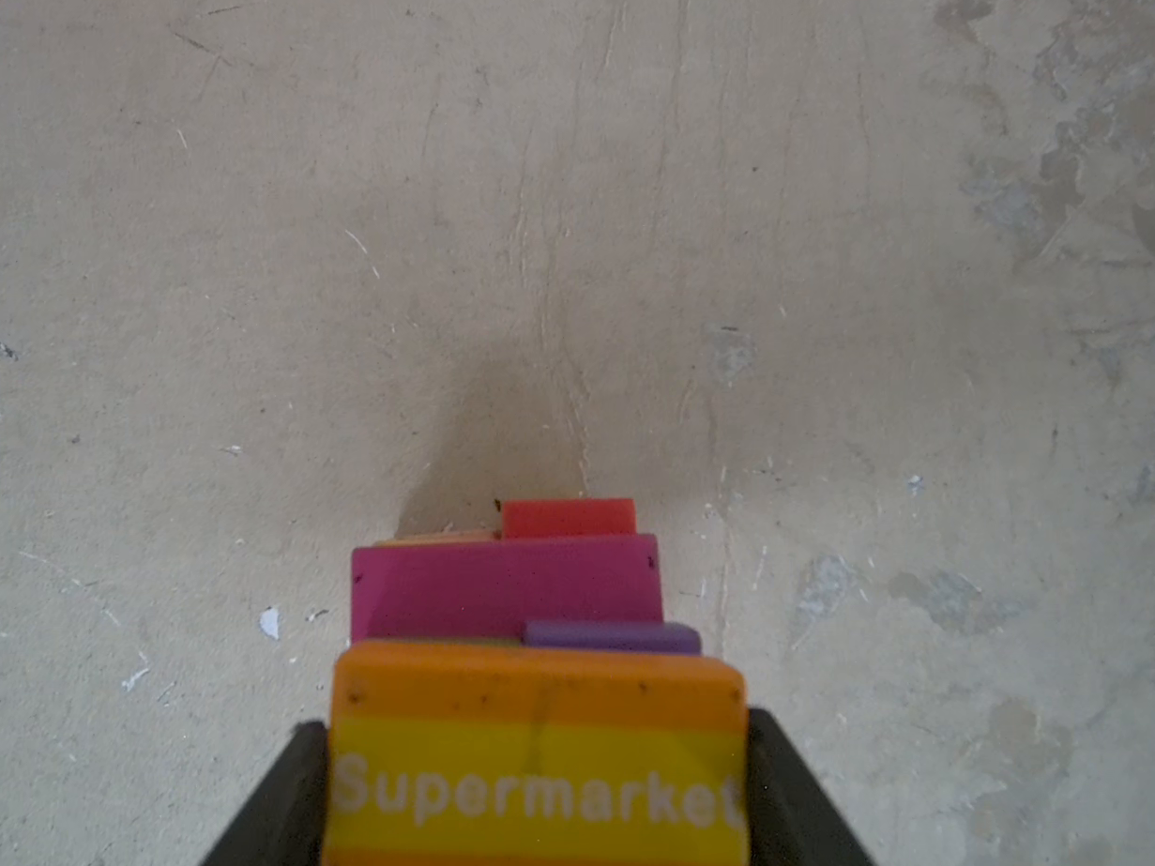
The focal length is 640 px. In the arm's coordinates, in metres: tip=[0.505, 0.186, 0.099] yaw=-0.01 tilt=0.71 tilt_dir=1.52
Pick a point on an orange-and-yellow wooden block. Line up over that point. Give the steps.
Orange-and-yellow wooden block: pixel (478, 791)
Spot straight below the gripper: (510, 760)
Gap right in the picture: about -0.004 m
Gap up in the picture: about 0.001 m
Picture right, in the arm's axes = (cos(yaw), sin(yaw)) = (cos(-0.01), sin(-0.01)) = (1.000, -0.010)
Picture up, in the arm's axes = (-sin(yaw), cos(yaw)) = (0.010, 1.000)
Move = gap right * picture right + gap up * picture up = -0.004 * (1.000, -0.010) + 0.001 * (0.010, 1.000) = (-0.004, 0.001) m
Target = tip + move = (0.505, 0.186) + (-0.004, 0.001) = (0.501, 0.187) m
Length of the move = sqrt((-0.004)^2 + 0.001^2) = 0.004 m
Lined up to begin with (within 0.02 m)? 0.004 < 0.02, so yes
